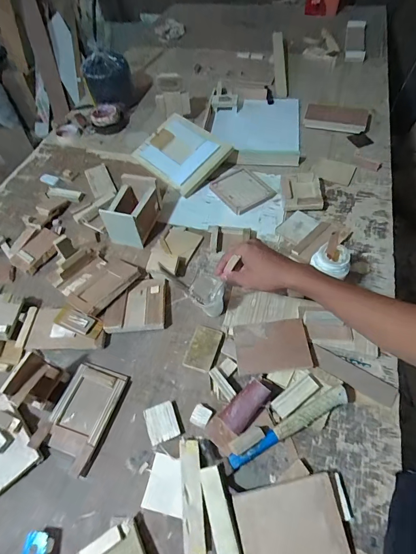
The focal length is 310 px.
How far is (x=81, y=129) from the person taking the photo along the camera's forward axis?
4.035ft

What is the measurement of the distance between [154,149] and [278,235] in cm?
53.5

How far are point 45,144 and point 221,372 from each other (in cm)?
110.4

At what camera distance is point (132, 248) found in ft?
2.789

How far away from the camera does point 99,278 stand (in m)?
0.767

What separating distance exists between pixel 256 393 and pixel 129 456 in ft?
0.862

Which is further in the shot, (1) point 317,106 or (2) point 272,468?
(1) point 317,106

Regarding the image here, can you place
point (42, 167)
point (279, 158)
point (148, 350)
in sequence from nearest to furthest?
1. point (148, 350)
2. point (279, 158)
3. point (42, 167)

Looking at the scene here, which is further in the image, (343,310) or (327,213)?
(327,213)

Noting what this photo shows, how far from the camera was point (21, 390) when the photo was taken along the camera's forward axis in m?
0.555

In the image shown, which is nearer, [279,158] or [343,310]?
[343,310]

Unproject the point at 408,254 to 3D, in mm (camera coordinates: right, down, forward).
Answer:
(1164, -133, 1810)

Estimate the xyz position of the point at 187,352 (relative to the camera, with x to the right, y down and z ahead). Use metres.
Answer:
(-0.043, 0.161, 0.663)

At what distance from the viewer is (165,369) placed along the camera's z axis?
667mm

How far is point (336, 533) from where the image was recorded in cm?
48.8

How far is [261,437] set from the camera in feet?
1.818

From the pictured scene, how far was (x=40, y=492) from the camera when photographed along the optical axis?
1.800ft

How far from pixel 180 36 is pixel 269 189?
58.44 inches

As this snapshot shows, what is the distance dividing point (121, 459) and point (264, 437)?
26.8cm

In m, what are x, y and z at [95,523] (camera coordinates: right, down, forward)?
(-0.188, 0.412, 0.522)

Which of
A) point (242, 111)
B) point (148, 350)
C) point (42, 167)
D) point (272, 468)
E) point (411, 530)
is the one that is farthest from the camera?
point (242, 111)

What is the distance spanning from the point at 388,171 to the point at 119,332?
2.946 feet

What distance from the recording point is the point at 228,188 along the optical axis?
3.100 ft
